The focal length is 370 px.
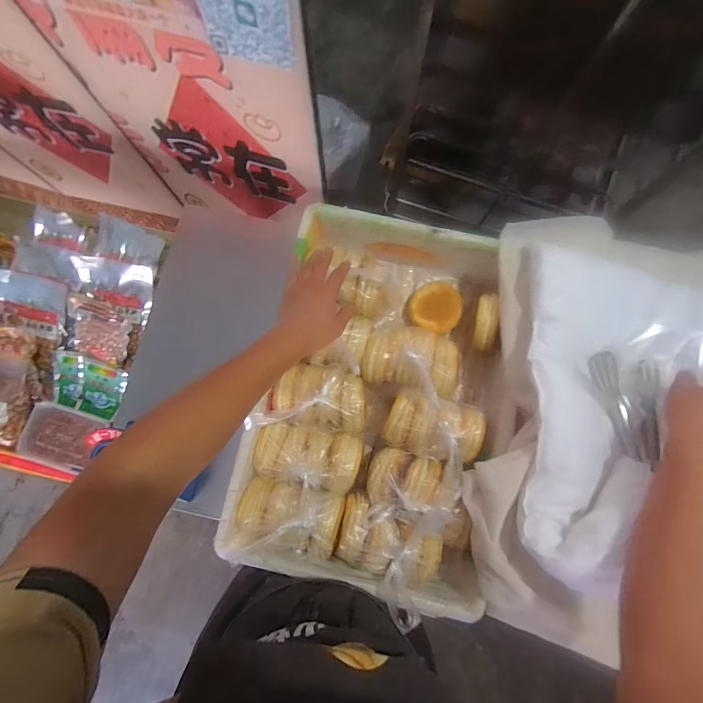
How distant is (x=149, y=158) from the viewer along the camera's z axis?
3.132 ft

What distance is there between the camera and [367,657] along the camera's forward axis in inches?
12.75

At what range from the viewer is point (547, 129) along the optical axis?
3.396 ft

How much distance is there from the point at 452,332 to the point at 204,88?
628mm

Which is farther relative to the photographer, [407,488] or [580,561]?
[407,488]

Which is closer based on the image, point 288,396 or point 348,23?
point 288,396

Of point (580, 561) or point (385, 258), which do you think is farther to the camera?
point (385, 258)

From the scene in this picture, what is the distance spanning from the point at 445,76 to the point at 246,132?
627 mm

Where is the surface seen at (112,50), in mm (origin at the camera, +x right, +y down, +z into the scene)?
(-414, -520, 636)

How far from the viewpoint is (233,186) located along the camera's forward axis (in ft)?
3.18

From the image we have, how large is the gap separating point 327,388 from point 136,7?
627 millimetres

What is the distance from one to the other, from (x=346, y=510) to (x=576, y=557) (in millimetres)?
314

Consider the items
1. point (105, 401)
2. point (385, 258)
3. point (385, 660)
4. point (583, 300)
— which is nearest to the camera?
point (385, 660)

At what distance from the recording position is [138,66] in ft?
2.15

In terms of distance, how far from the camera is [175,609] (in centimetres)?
145.5

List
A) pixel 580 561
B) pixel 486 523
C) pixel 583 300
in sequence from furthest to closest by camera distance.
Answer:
1. pixel 583 300
2. pixel 486 523
3. pixel 580 561

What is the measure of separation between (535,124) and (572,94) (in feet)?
0.33

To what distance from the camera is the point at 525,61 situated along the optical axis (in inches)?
37.67

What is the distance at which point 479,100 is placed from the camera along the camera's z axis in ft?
3.41

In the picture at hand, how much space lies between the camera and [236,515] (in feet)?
1.90

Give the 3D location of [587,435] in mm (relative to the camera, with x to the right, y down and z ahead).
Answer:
(332, 119, 517)

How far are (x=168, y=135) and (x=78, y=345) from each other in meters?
0.52

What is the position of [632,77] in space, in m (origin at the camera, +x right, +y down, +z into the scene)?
(0.694, -0.676, 0.909)
